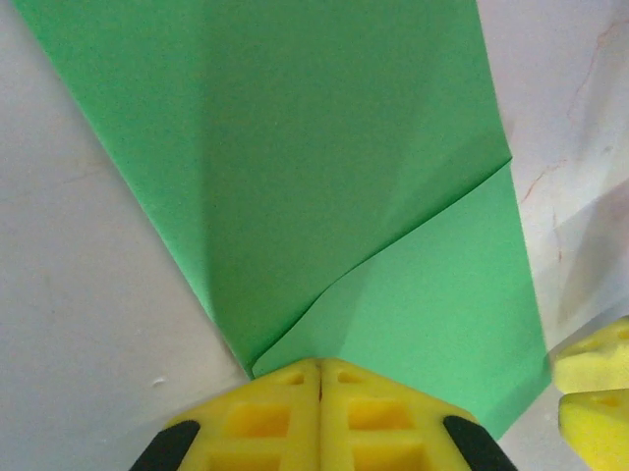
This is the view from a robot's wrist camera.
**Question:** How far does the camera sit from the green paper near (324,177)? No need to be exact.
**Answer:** The camera sees the green paper near (324,177) at a depth of 9 centimeters.

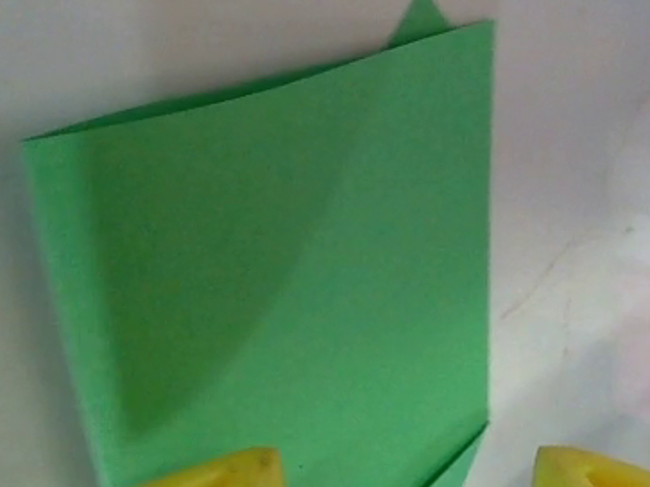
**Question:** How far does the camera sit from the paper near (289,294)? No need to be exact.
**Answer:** The camera sees the paper near (289,294) at a depth of 12 centimeters.

